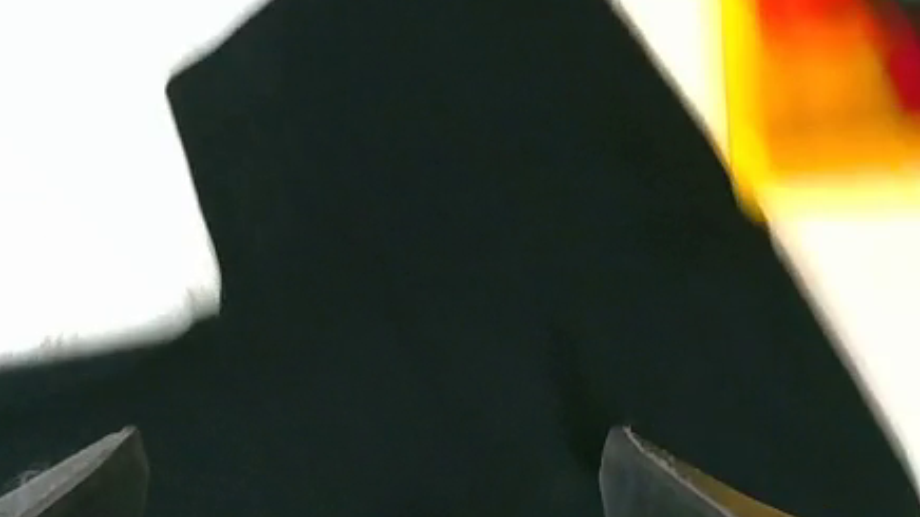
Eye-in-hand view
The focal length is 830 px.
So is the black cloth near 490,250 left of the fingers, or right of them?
Right.
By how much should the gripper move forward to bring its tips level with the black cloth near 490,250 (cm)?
18.3 cm.
